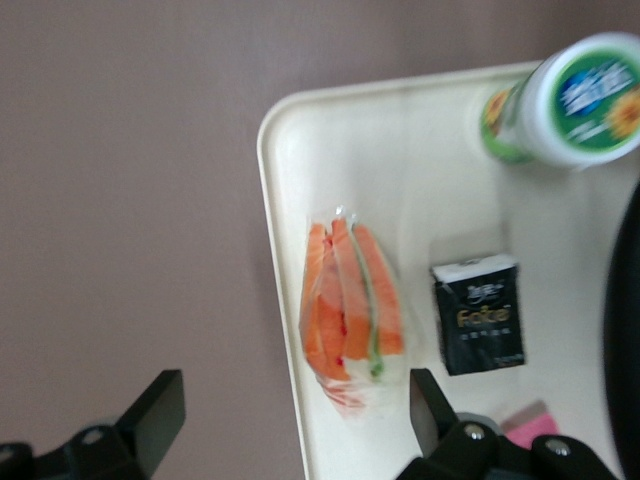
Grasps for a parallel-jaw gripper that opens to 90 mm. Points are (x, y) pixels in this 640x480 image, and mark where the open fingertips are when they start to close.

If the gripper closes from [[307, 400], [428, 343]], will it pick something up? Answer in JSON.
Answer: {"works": true}

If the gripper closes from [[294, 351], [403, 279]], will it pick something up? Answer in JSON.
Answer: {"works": true}

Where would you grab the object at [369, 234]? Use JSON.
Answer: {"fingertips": [[283, 333], [419, 306]]}

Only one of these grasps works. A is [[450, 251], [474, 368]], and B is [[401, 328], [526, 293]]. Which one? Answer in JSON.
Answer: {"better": "A", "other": "blocked"}

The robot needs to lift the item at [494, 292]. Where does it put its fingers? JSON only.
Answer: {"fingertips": [[421, 361], [532, 335]]}

